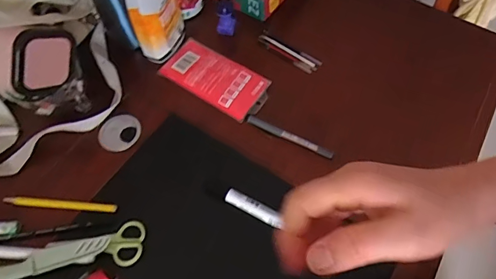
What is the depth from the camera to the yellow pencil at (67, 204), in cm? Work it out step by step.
Edge pixels: (2, 200), (117, 208)
Actual span parallel to the image plane ~ 14.9 cm
Span in the image = sqrt((117 - 2)**2 + (208 - 200)**2) = 115 px
Focal length ~ 410 px
Distance = focal length * actual span / span in the image = 410 * 14.9 / 115 = 53.1 cm
